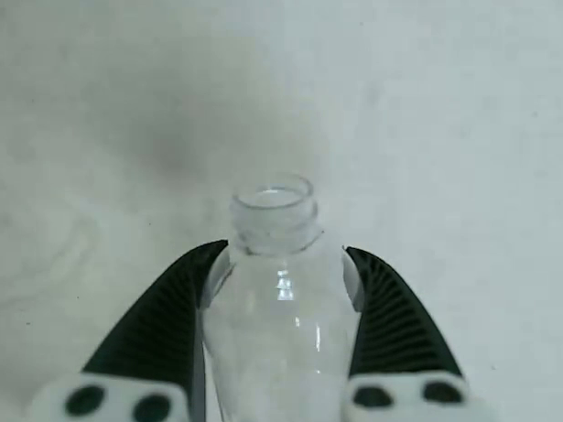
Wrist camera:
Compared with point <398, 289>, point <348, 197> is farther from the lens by 0.043 meters.
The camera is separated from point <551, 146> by 0.132 meters.
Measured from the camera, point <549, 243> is 0.148 meters away.
